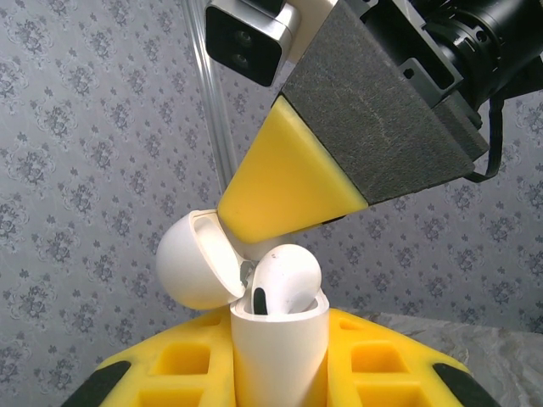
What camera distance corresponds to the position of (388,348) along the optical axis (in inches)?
2.73

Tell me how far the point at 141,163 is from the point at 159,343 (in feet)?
2.149

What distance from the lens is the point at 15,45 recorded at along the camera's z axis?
0.500 m

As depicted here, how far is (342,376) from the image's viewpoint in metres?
0.062

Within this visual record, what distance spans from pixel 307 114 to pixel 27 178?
55.9cm

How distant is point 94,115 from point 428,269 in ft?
2.402

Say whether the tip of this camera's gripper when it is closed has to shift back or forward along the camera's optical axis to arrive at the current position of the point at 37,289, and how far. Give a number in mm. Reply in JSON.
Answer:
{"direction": "forward", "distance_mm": 410}

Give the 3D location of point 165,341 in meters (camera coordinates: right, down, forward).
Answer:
(-0.022, 0.030, 0.071)

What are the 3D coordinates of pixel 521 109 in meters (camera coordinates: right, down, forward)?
(0.433, -0.162, 0.567)

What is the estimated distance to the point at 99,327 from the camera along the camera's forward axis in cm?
58.6

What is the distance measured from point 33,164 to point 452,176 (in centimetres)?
58.9

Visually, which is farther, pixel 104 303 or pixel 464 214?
pixel 464 214

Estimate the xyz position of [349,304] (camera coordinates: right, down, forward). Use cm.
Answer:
(20.2, 25.4, 83.5)

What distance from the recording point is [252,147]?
0.285 feet

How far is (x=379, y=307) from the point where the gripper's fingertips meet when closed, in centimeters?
78.0

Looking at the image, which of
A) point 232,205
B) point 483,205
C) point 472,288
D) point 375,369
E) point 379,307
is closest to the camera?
point 375,369

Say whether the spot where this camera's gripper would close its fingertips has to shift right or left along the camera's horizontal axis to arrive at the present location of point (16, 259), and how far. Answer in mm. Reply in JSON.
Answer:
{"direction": "left", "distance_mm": 373}

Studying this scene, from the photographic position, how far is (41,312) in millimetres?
507

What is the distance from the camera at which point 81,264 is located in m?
0.561

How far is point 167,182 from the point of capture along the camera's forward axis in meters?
0.728

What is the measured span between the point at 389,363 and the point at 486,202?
2.246 feet

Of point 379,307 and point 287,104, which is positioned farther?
point 379,307

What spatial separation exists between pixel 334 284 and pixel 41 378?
619mm

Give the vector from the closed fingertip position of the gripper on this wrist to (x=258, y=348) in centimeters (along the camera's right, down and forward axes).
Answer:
(-0.4, -0.6, -2.8)

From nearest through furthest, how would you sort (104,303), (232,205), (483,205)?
(232,205)
(104,303)
(483,205)

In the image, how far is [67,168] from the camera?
1.795ft

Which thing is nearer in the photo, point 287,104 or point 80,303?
point 287,104
